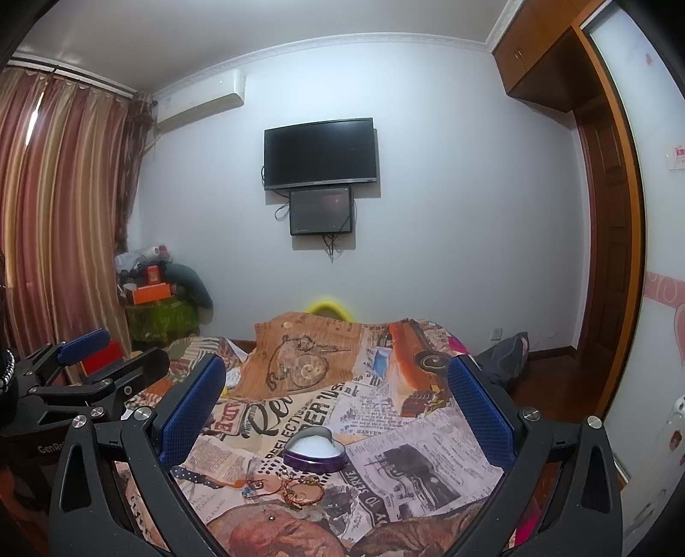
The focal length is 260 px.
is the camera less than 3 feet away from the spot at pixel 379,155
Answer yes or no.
no
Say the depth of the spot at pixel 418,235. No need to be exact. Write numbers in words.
five feet
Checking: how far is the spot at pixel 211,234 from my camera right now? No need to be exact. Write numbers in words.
six feet
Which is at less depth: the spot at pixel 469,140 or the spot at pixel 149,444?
the spot at pixel 149,444
